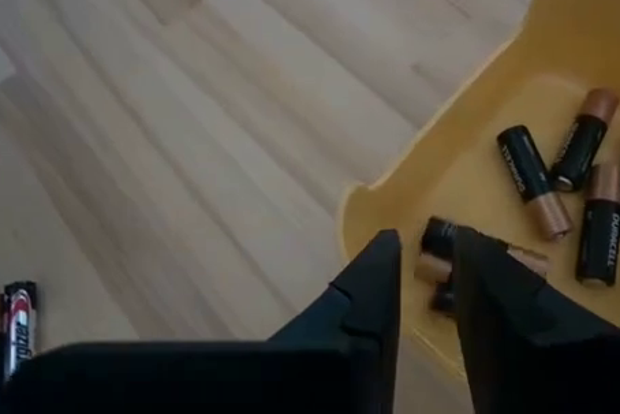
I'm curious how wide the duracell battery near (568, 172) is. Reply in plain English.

The estimated width of the duracell battery near (568, 172) is 13 millimetres.

